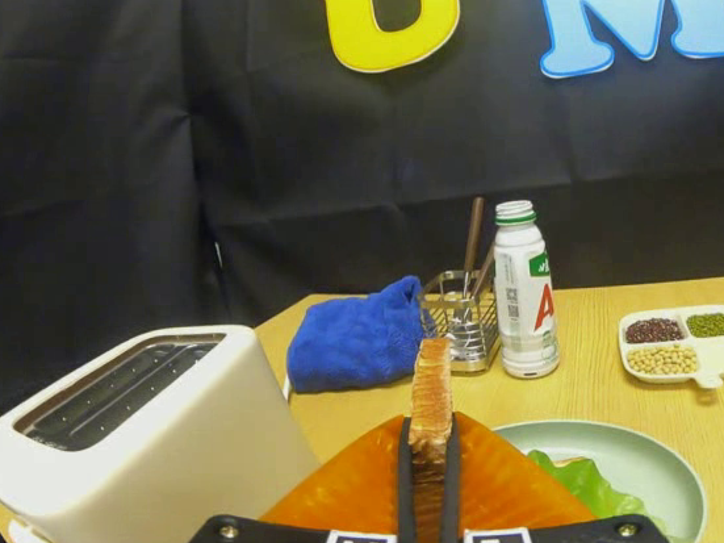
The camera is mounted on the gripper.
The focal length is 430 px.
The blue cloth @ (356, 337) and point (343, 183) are 0.423 metres apart.
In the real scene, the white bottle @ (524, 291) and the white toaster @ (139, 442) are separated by 0.349 metres, point to point.
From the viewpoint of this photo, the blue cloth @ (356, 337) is 0.472 metres away.
